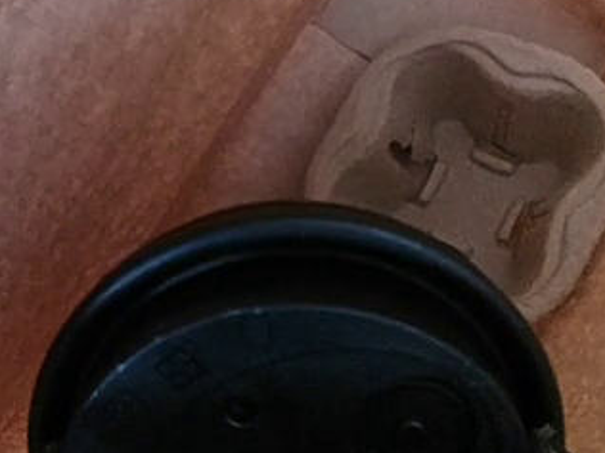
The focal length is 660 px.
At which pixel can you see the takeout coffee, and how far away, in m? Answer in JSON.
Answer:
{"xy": [301, 411], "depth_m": 0.087}

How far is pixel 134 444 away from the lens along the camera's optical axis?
87 millimetres

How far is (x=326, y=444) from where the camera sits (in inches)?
3.46

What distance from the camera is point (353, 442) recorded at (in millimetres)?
88

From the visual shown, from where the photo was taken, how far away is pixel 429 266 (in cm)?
9.3

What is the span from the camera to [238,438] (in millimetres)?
88

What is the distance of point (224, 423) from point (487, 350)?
38 mm

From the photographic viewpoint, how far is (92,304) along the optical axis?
0.09 meters

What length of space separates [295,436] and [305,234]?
28 mm

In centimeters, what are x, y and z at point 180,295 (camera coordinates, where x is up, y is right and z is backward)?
(-1.0, -1.7, -9.0)

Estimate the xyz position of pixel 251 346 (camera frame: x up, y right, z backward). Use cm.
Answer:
(-1.6, -0.7, -8.5)

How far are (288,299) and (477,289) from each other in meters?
0.03

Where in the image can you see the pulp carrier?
[479,148]

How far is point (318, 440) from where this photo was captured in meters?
0.09

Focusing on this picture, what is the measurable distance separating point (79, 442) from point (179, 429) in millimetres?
14

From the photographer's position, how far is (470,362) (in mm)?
86
